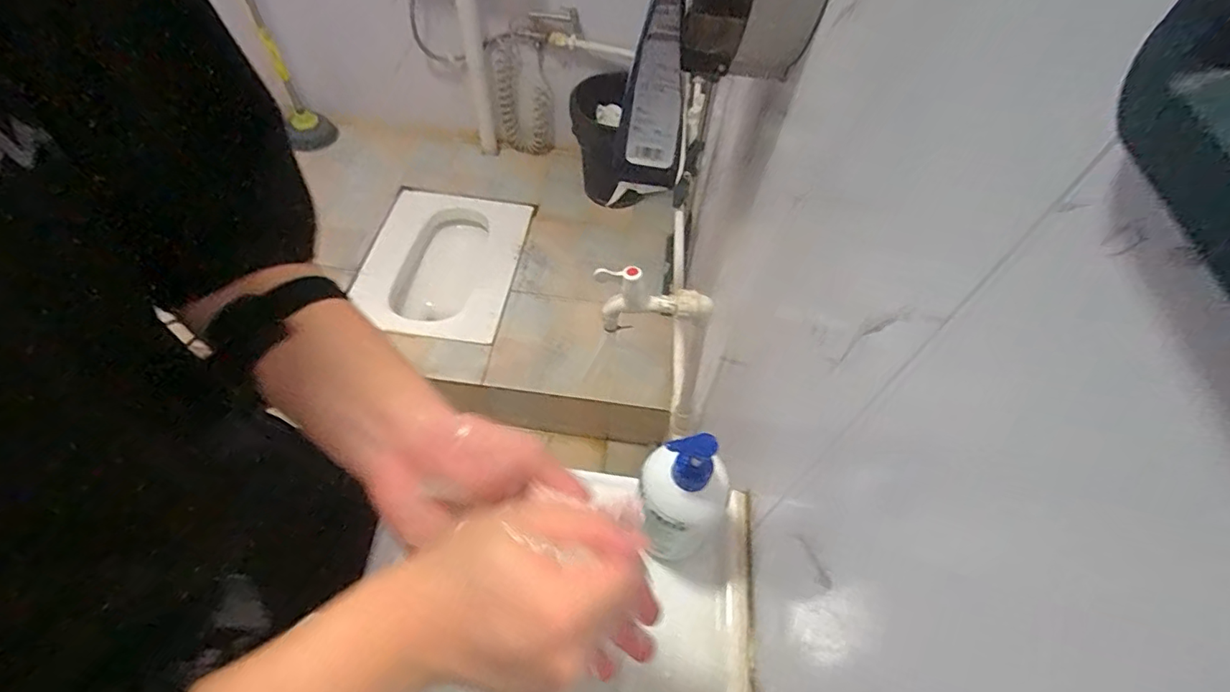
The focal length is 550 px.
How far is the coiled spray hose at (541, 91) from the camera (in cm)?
158.7
